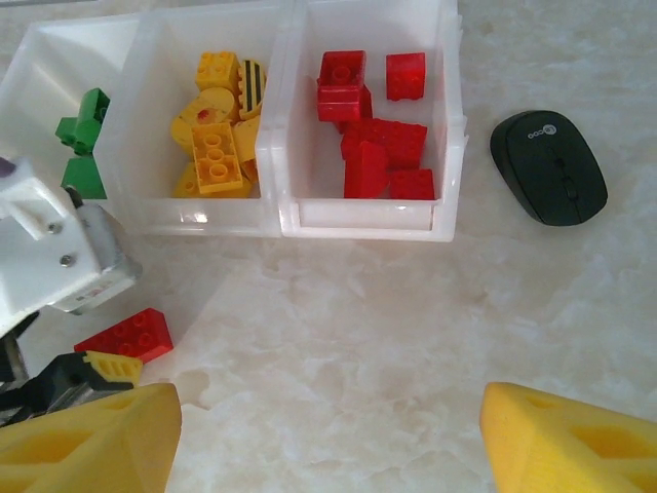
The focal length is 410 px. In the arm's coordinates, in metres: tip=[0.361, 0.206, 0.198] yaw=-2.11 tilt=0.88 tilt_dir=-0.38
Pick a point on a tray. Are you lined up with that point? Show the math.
Tray: pixel (360, 218)
Spot straight below the gripper: (381, 419)
Offset right in the image ≈ -0.005 m
Offset up in the image ≈ 0.127 m
Image right, in the arm's axes = (cos(yaw), sin(yaw)) = (cos(-2.11), sin(-2.11)) = (-0.513, -0.858)
Image up, in the arm's axes = (-sin(yaw), cos(yaw)) = (0.858, -0.513)
Move = offset right · image right + offset up · image up = -0.005 · (-0.513, -0.858) + 0.127 · (0.858, -0.513) = (0.112, -0.061) m
New position = tip + move = (0.361, 0.206) + (0.112, -0.061) = (0.473, 0.145) m
Length of the move = √(0.112² + (-0.061)²) = 0.128 m
Lined up (within 0.02 m)? 0.128 ≥ 0.02, so no
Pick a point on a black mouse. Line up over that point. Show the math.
Black mouse: pixel (549, 166)
Spot straight below the gripper: (381, 419)
Offset right in the image ≈ 0.128 m
Offset up in the image ≈ 0.162 m
Image right, in the arm's axes = (cos(yaw), sin(yaw)) = (cos(-2.11), sin(-2.11)) = (-0.513, -0.858)
Image up, in the arm's axes = (-sin(yaw), cos(yaw)) = (0.858, -0.513)
Move = offset right · image right + offset up · image up = 0.128 · (-0.513, -0.858) + 0.162 · (0.858, -0.513) = (0.073, -0.193) m
New position = tip + move = (0.361, 0.206) + (0.073, -0.193) = (0.434, 0.013) m
Length of the move = √(0.073² + (-0.193)²) = 0.206 m
Lined up before the move (within 0.02 m)? 0.206 ≥ 0.02, so no
